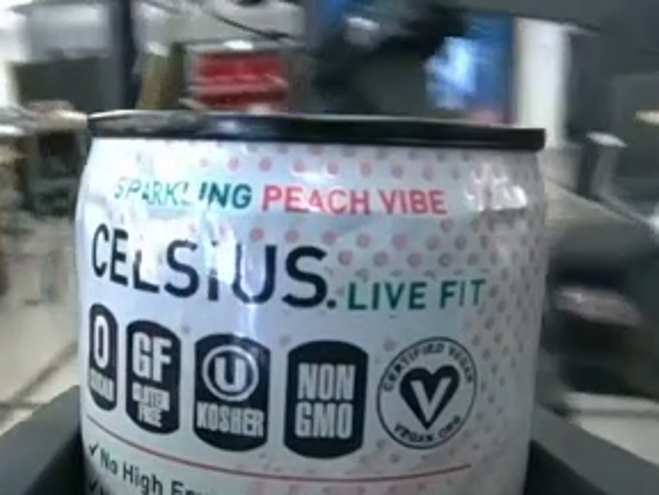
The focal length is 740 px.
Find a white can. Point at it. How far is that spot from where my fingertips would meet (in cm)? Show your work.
Where the fingertips would meet: pixel (290, 420), depth: about 11.0 cm
White can: pixel (314, 248), depth: about 6.6 cm
Forward = object depth - fingertip depth = 6.6 - 11.0 = -4.4 cm
Right of the fingertips: about -0.2 cm
Down from the fingertips: about -2.3 cm
Distance = sqrt(forward^2 + right^2 + down^2) = sqrt((-4.4)^2 + (-0.2)^2 + (-2.3)^2) = 5.0 cm
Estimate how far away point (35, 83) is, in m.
5.09
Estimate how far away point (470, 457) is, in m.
0.07
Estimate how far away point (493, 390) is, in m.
0.07
